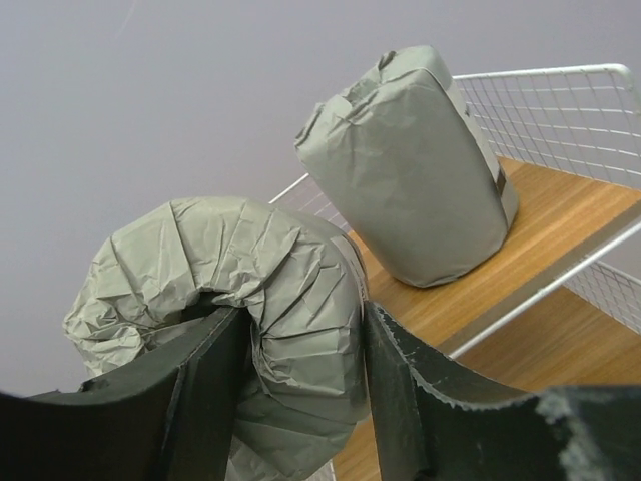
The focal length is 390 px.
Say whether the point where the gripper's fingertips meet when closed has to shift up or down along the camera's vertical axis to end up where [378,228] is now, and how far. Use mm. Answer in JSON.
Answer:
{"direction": "up", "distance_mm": 33}

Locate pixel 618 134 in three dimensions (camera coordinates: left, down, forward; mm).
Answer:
(-139, -52, 184)

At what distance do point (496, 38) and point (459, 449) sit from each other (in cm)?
41.7

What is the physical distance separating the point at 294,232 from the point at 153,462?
0.229 ft

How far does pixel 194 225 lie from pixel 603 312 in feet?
1.166

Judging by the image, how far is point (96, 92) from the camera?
35.5 cm

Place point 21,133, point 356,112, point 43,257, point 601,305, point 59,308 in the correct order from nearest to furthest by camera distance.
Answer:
point 356,112
point 601,305
point 21,133
point 43,257
point 59,308

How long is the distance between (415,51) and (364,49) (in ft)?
0.531

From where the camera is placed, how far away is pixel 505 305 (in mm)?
196

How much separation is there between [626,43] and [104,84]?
0.502 meters

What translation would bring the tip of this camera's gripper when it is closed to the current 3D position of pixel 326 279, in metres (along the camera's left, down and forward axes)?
(-0.008, -0.014, -0.029)

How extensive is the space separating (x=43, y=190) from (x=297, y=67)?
27.9 centimetres

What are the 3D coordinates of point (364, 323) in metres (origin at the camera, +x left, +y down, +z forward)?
(-0.013, 0.027, 0.135)

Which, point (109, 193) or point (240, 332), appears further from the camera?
point (109, 193)

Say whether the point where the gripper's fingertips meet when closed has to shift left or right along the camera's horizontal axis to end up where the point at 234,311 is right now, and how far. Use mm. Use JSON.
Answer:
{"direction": "left", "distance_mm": 21}

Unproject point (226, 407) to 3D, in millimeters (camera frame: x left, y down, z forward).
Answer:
(28, 46, 110)

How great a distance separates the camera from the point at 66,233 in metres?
0.403

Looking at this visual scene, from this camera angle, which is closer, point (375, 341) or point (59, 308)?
point (375, 341)

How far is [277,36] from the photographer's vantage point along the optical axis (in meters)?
0.353

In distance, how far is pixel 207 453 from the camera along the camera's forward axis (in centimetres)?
9.3

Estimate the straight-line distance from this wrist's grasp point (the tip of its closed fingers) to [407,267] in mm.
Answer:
98

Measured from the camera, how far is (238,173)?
0.397 m

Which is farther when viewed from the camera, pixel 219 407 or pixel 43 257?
pixel 43 257

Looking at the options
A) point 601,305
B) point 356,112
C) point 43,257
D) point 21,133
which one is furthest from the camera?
point 43,257

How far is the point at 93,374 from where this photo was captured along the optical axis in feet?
0.390

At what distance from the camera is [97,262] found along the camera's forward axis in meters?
0.120

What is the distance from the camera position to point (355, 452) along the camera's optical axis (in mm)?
388
